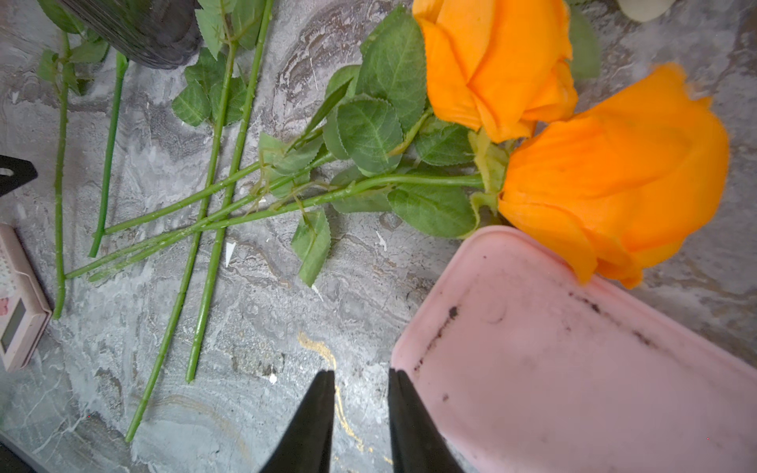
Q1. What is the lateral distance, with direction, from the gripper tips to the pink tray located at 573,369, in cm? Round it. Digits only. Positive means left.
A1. -8

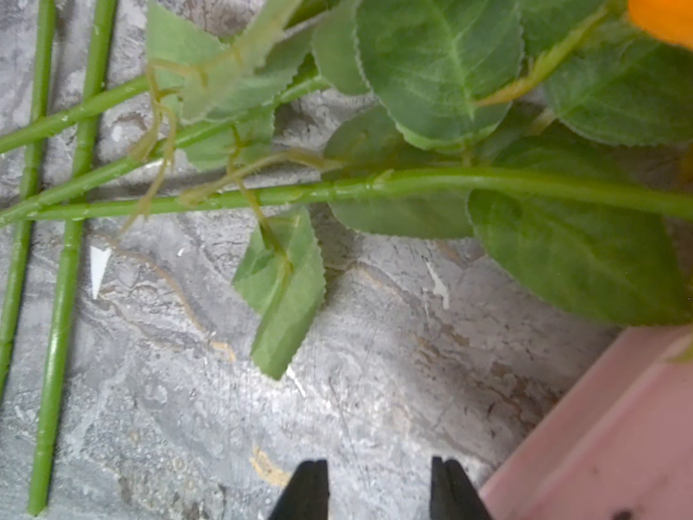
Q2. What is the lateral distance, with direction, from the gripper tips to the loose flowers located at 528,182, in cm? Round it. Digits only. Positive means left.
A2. -3

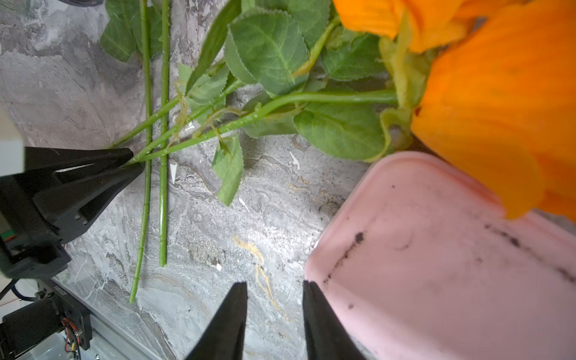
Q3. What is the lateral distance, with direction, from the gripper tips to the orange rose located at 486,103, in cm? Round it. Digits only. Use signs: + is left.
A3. -6

